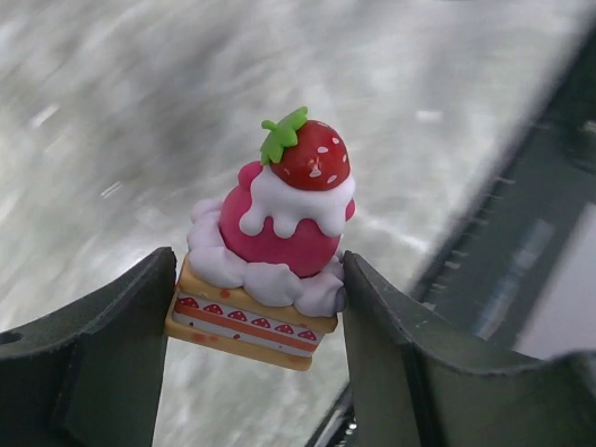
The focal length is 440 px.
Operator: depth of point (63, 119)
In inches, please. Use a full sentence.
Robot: In camera coordinates, point (63, 119) has a depth of 8.3 in.
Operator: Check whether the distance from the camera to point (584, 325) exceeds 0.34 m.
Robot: yes
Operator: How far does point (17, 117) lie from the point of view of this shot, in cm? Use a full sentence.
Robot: The camera is separated from point (17, 117) by 20.0 cm.
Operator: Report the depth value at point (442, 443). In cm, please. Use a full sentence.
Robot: From the viewpoint of this photo, point (442, 443) is 6.5 cm away.
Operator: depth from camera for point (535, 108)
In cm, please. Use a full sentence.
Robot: The camera is separated from point (535, 108) by 37.2 cm.
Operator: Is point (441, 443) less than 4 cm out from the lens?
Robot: no
